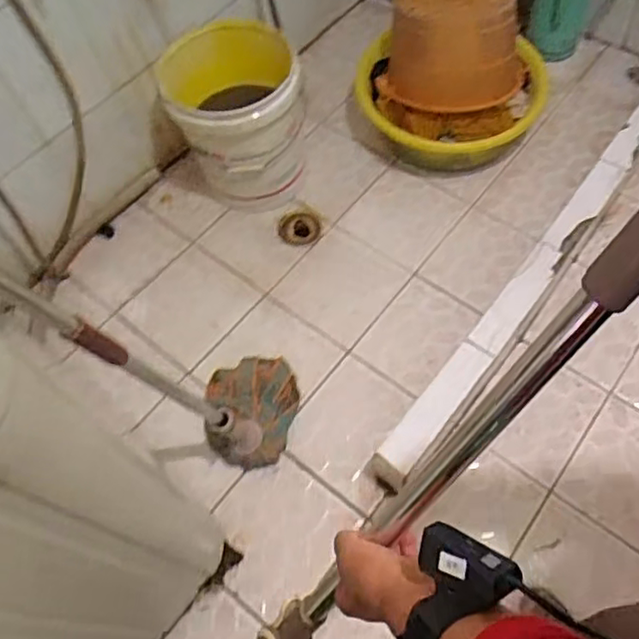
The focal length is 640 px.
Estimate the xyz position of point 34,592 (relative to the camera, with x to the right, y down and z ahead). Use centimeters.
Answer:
(-28.5, 27.3, 70.0)

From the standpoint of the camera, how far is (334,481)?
1.283 metres

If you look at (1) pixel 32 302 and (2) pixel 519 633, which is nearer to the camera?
(2) pixel 519 633

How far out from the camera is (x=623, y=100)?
1679mm

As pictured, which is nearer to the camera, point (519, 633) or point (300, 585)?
point (519, 633)

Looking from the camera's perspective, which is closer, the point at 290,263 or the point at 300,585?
the point at 300,585

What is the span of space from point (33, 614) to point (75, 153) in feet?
3.388

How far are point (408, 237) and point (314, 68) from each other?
54.3 centimetres

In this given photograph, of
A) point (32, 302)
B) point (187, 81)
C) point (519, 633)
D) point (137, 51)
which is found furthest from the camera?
point (187, 81)

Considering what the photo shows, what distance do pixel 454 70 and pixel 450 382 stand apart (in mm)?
746

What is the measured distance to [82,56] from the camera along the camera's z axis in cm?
134.7

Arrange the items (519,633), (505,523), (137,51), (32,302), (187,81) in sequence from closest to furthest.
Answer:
(519,633)
(32,302)
(505,523)
(137,51)
(187,81)

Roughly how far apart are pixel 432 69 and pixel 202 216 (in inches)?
26.02

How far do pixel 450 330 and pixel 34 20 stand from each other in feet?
3.414

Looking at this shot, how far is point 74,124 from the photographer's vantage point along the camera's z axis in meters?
1.436

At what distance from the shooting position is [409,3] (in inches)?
56.43

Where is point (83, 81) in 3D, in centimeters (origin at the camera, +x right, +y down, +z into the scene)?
(-50.7, -51.9, 139.4)

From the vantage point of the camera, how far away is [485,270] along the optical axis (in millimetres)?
1449

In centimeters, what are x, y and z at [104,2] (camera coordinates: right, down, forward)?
(-42.4, -63.2, 126.3)

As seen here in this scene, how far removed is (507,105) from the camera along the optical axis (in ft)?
4.973

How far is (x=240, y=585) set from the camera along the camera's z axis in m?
1.208

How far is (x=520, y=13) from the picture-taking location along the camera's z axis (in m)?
1.587

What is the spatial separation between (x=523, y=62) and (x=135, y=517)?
53.12 inches
